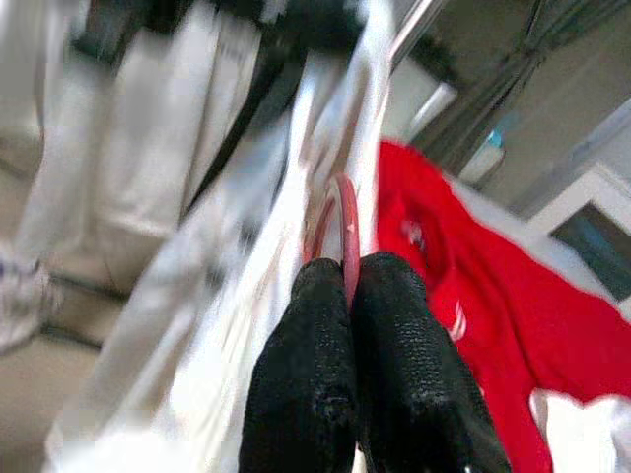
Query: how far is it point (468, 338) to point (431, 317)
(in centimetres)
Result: Around 32.3 cm, point to point.
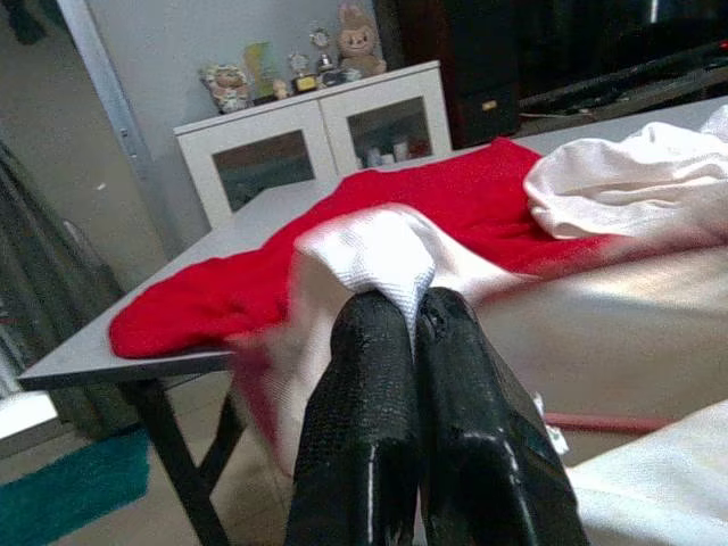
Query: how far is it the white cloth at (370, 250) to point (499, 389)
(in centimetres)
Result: Around 4.1 cm, point to point.
